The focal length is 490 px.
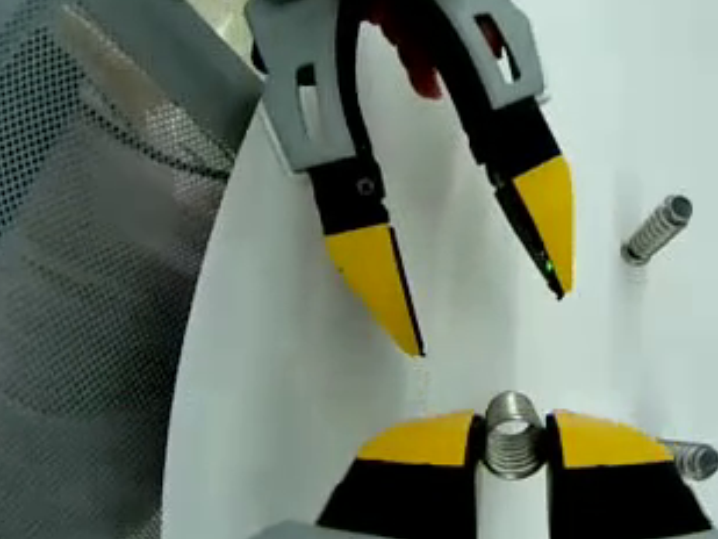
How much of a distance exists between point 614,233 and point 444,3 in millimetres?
151

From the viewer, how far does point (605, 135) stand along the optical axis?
9.44 inches

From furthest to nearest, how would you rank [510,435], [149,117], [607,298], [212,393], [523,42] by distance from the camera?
[149,117] → [212,393] → [607,298] → [523,42] → [510,435]

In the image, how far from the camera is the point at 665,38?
0.253m

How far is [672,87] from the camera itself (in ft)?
0.792

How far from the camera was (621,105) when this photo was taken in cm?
24.3

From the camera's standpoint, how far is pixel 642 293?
0.698 feet

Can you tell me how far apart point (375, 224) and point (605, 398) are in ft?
0.461

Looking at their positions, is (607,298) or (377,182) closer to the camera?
(377,182)

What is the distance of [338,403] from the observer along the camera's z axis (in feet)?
0.741

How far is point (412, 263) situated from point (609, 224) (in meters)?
0.103

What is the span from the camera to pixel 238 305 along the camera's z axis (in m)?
0.248

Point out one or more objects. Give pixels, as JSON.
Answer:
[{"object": "mesh chair", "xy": [52, 238]}]

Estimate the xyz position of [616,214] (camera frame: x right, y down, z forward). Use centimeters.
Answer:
(13.2, -2.6, 22.6)

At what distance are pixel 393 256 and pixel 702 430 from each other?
0.580ft

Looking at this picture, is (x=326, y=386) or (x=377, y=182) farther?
(x=326, y=386)

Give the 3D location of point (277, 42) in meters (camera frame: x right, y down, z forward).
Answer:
(-0.030, -0.070, 0.145)

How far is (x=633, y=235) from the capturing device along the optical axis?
0.222 metres
